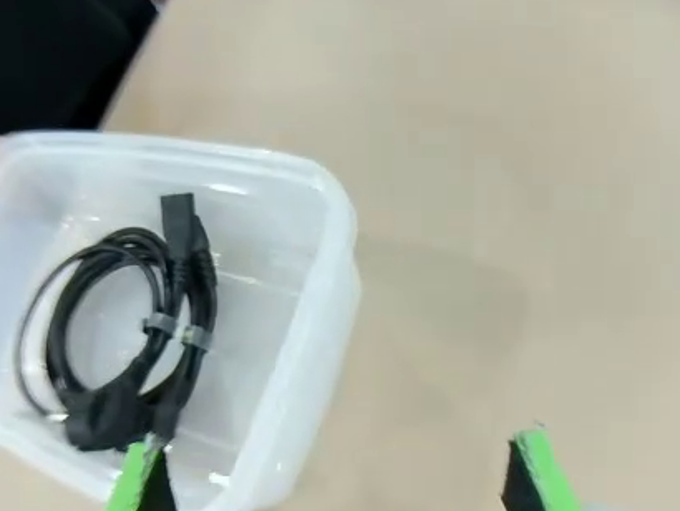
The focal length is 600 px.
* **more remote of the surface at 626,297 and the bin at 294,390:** surface at 626,297
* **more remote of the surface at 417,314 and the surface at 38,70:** surface at 38,70
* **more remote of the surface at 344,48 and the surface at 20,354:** surface at 344,48
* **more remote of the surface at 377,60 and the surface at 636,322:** surface at 377,60
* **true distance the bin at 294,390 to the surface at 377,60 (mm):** 323
